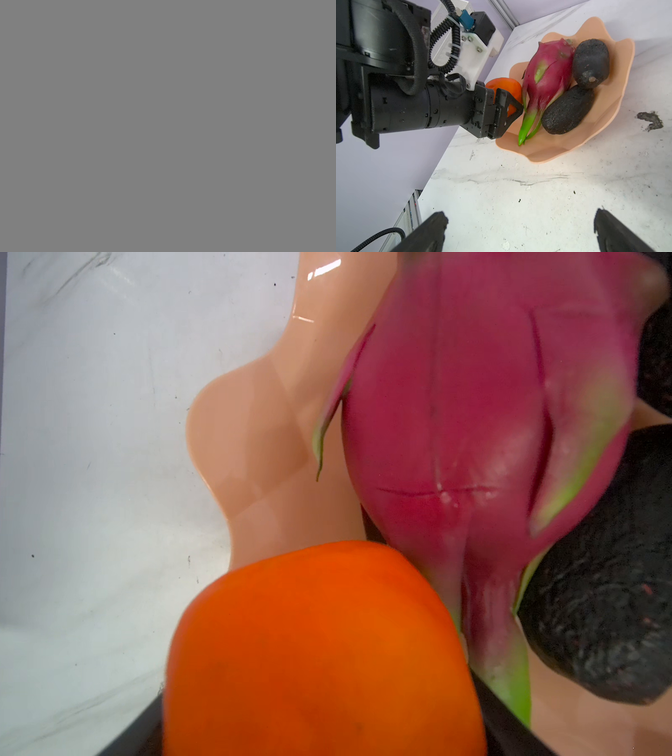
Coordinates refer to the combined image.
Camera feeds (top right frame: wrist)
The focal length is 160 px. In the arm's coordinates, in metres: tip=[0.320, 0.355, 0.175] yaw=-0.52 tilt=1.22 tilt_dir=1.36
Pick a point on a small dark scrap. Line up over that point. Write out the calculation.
Small dark scrap: pixel (651, 118)
Going straight down, the gripper lands at: (599, 240)
Gap right in the image ≈ 0.103 m
Gap up in the image ≈ 0.122 m
Image right, in the arm's axes = (cos(yaw), sin(yaw)) = (cos(-0.52), sin(-0.52)) = (0.868, -0.497)
Image up, in the arm's axes = (-sin(yaw), cos(yaw)) = (0.497, 0.868)
Move = gap right · image right + gap up · image up = 0.103 · (0.868, -0.497) + 0.122 · (0.497, 0.868) = (0.150, 0.055) m
Target = tip + move = (0.320, 0.355) + (0.150, 0.055) = (0.470, 0.410) m
Distance to move = √(0.150² + 0.055²) = 0.160 m
Lined up already (within 0.02 m)? 0.160 ≥ 0.02, so no
